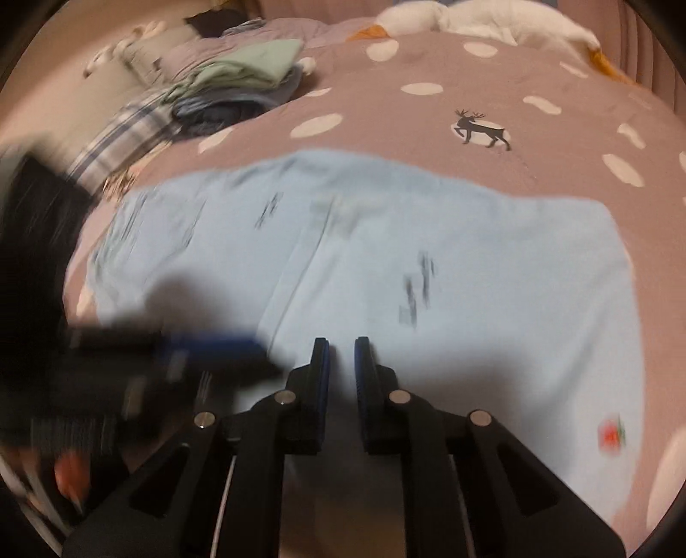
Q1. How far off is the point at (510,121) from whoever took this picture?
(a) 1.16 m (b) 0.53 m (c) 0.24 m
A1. (c) 0.24 m

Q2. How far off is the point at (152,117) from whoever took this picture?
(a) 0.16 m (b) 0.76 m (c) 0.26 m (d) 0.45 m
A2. (d) 0.45 m

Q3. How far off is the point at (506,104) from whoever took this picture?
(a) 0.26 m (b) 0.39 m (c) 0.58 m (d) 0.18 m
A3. (a) 0.26 m

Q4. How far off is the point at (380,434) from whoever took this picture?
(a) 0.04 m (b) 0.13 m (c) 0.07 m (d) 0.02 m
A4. (c) 0.07 m

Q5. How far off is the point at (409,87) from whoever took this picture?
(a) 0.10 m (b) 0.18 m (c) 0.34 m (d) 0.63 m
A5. (c) 0.34 m

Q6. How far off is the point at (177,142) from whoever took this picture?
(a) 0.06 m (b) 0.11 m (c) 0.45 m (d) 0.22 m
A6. (c) 0.45 m

